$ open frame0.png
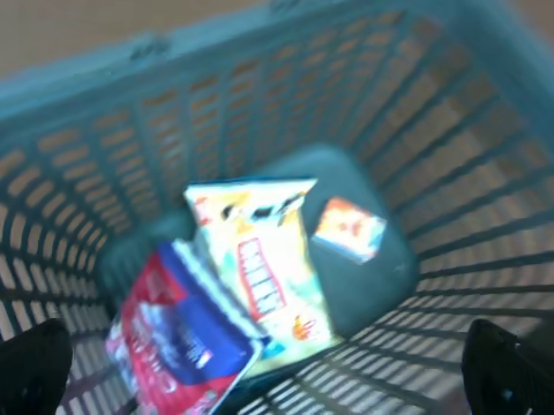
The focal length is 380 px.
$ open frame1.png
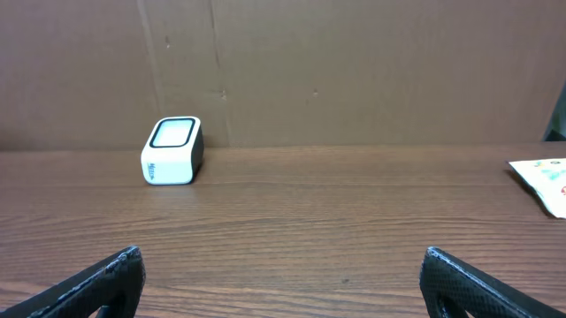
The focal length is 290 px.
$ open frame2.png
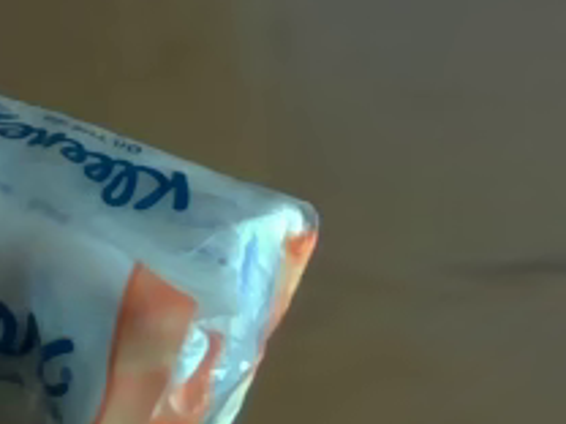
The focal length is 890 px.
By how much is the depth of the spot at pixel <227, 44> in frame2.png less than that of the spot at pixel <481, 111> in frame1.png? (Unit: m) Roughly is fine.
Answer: 0.36 m
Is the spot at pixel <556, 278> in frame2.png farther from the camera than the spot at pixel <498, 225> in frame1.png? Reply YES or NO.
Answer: NO
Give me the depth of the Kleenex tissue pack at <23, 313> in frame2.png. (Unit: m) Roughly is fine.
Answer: approximately 0.08 m
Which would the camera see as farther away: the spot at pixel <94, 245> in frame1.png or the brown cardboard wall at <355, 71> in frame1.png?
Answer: the brown cardboard wall at <355, 71> in frame1.png
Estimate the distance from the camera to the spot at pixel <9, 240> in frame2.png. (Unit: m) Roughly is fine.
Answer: approximately 0.08 m
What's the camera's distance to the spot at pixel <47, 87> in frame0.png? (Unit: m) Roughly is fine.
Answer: approximately 0.21 m
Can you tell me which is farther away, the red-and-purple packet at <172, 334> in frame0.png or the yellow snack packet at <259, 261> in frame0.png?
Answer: the yellow snack packet
